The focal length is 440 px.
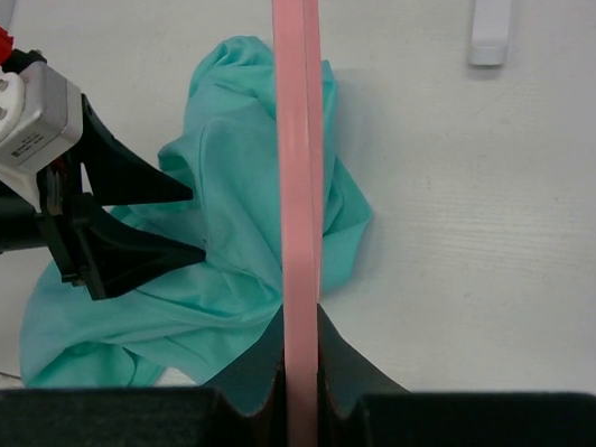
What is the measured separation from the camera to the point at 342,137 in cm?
41.4

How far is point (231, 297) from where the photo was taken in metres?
0.356

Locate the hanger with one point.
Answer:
[298,140]

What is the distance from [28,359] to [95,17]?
1.264 ft

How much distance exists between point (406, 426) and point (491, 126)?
0.391 m

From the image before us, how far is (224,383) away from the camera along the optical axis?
0.268ft

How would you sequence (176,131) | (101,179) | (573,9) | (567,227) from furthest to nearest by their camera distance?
1. (176,131)
2. (573,9)
3. (567,227)
4. (101,179)

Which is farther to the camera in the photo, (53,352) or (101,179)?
(53,352)

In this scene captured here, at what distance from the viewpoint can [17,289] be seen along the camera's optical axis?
49.2 centimetres

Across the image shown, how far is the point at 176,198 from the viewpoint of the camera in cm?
34.4

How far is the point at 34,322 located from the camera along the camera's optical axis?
40.2cm

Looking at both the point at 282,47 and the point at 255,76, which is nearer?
the point at 282,47

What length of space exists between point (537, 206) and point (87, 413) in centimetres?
38.8

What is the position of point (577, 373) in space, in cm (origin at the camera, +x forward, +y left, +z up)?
(32.6, -21.5, -11.5)

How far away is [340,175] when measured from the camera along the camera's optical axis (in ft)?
1.294

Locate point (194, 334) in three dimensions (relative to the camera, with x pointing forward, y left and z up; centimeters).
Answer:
(38.8, 9.2, -9.9)

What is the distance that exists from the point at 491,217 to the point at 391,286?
10.1cm

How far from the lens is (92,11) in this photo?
529 mm
